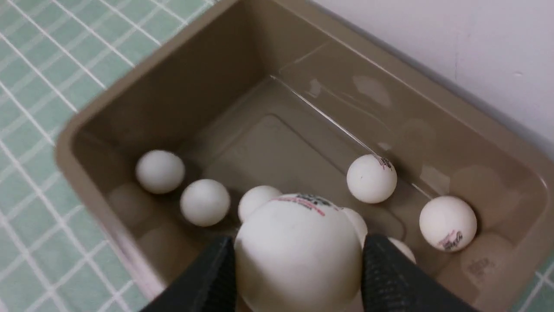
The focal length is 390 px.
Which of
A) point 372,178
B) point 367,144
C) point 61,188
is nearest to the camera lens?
point 372,178

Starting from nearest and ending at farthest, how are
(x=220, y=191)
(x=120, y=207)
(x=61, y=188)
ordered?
(x=120, y=207) → (x=220, y=191) → (x=61, y=188)

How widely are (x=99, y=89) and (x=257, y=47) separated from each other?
19.6 centimetres

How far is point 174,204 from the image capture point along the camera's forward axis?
0.352 m

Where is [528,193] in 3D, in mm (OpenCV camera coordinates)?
(145, 18, 236)

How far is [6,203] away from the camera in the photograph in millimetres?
389

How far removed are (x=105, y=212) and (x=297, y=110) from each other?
7.76 inches

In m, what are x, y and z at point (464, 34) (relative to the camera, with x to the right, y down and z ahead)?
(0.110, -0.079, 0.243)

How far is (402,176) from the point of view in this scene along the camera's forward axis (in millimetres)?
337

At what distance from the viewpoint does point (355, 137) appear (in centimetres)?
36.0

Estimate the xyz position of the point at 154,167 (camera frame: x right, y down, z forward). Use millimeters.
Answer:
(-113, 4, 339)

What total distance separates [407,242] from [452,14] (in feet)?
0.554

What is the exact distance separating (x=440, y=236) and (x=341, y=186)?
0.093 meters

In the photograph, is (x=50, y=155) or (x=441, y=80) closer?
(x=441, y=80)

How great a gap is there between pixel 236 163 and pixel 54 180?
187mm

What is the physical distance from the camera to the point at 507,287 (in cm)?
21.1

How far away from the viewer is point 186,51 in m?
0.330

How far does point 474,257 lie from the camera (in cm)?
27.3

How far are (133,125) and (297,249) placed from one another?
0.269 m

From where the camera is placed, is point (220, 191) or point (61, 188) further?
point (61, 188)

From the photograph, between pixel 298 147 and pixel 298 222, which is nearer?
pixel 298 222

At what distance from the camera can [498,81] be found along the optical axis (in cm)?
25.3

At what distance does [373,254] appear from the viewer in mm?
103
